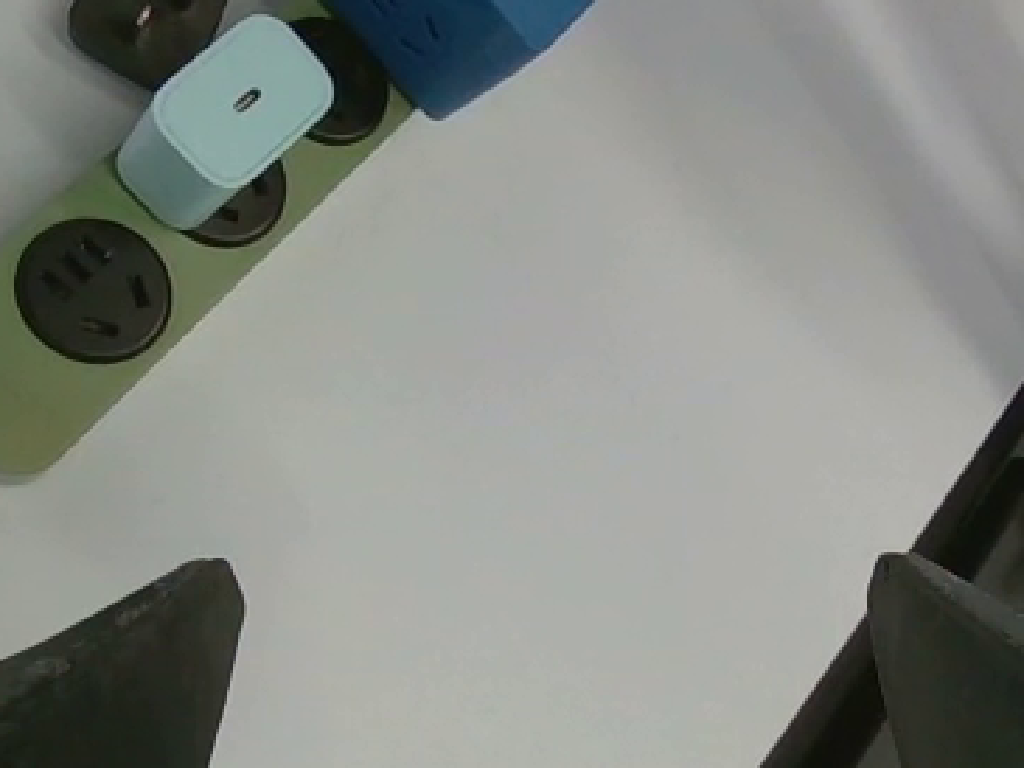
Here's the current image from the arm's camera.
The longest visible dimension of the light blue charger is six centimetres.
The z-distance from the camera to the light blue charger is twenty-five centimetres.
